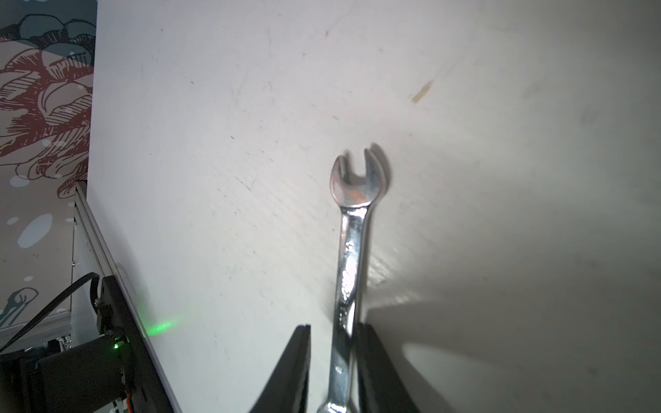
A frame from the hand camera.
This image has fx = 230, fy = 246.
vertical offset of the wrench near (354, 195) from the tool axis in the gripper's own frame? 0.052 meters up
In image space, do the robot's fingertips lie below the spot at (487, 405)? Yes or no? no
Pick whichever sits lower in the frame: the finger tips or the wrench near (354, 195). the finger tips
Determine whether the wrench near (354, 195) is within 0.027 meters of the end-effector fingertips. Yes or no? no
